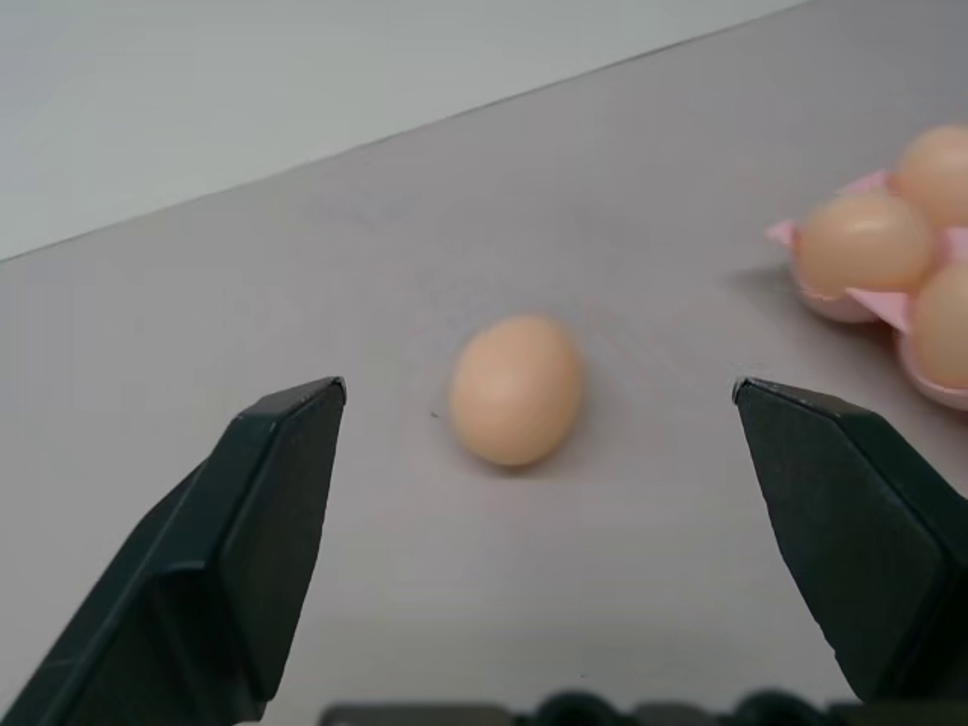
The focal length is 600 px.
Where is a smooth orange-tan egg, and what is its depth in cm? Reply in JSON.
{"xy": [519, 374], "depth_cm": 16.9}
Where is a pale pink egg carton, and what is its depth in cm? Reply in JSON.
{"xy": [858, 306], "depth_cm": 18.8}
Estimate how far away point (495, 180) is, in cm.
28.4
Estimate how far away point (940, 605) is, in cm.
6.0
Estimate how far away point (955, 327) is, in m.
0.166
